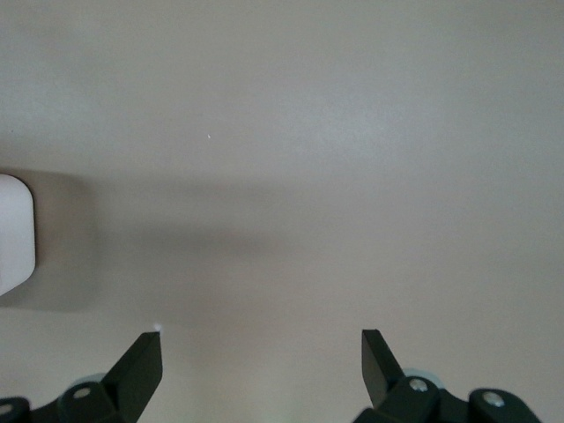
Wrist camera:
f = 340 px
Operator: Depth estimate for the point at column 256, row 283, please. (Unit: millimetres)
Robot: 610 mm
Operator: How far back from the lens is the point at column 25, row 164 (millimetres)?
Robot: 582 mm
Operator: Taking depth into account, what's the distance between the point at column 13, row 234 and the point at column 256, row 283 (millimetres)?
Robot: 396 mm
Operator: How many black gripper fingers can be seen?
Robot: Two black gripper fingers can be seen.
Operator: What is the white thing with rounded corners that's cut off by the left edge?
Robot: It's a smooth white object, but too little of it shows to say exactly what it is.
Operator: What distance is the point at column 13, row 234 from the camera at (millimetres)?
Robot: 534 mm
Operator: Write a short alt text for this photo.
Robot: A robot gripper's two black fingers reach over a mostly bare, pale grey surface, with part of a white object at the left edge.
